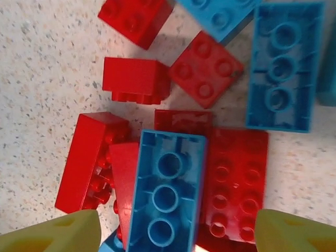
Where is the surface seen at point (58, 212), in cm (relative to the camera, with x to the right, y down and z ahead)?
(-8.5, 6.7, 20.1)

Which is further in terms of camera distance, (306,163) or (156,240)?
(306,163)

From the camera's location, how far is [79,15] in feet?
0.595

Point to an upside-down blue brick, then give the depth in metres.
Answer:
(165,195), 0.127 metres

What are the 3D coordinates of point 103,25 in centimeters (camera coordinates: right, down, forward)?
(-4.4, -6.9, 17.7)

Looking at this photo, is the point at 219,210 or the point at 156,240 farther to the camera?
the point at 219,210

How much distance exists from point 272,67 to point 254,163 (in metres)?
0.052

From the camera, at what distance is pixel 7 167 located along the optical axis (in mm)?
212

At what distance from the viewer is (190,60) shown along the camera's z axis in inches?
5.64

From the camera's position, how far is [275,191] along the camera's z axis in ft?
0.510

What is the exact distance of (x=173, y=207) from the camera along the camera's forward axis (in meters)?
0.121

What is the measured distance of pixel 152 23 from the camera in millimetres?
152

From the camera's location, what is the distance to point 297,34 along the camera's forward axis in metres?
0.124

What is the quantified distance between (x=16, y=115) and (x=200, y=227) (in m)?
0.164

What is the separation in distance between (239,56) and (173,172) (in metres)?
0.081

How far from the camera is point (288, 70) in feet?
0.423

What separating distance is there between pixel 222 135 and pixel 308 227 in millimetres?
73

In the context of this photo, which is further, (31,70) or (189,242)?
(31,70)
